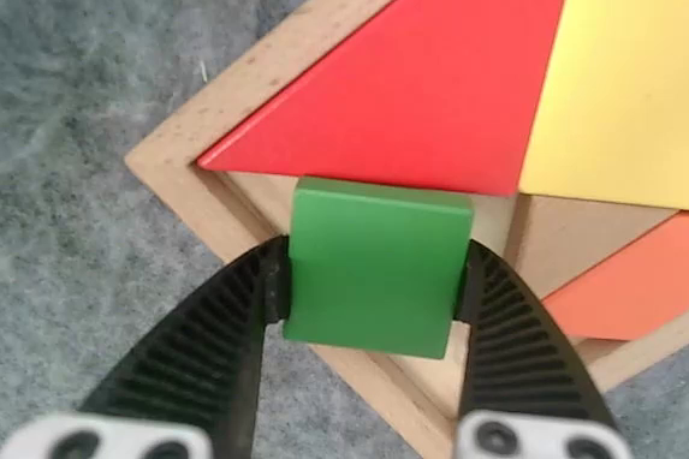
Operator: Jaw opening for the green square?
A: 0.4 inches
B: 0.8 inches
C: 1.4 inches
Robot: C
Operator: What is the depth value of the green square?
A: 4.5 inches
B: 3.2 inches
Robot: A
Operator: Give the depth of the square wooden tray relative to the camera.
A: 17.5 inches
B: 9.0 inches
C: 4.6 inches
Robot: C
